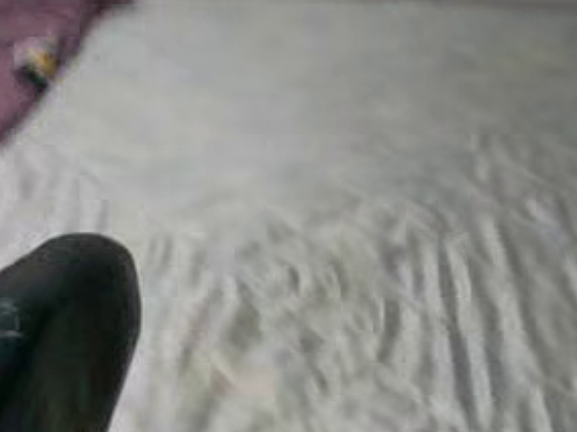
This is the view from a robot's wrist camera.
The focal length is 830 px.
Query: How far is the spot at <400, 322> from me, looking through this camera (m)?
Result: 0.704 m
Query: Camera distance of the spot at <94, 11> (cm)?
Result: 131.1 cm
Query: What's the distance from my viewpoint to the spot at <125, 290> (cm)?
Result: 10.2 cm
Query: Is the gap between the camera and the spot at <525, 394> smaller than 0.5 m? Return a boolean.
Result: False
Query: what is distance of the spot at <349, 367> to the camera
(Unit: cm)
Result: 65.7 cm
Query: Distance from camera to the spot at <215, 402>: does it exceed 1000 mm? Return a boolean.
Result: False
